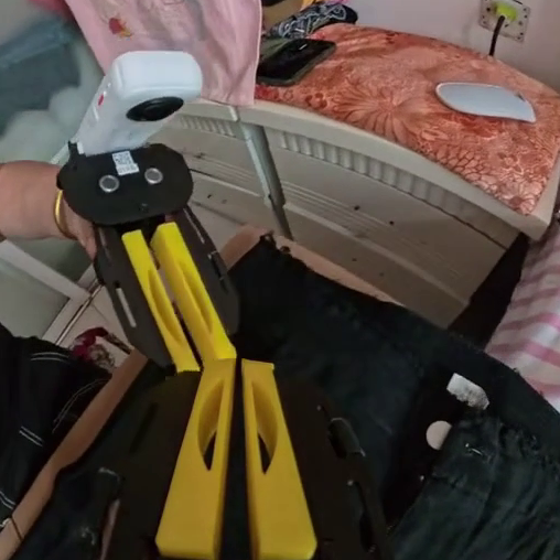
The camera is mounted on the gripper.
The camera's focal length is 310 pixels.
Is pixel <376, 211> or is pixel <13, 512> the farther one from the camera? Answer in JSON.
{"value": "pixel <376, 211>"}

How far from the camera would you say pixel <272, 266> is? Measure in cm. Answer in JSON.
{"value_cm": 41.2}

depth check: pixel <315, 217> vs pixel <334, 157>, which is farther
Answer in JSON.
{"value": "pixel <315, 217>"}

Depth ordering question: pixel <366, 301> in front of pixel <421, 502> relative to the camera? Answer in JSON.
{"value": false}

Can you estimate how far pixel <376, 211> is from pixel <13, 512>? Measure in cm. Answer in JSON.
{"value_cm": 112.1}

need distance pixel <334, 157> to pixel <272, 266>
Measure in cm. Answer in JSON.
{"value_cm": 52.9}

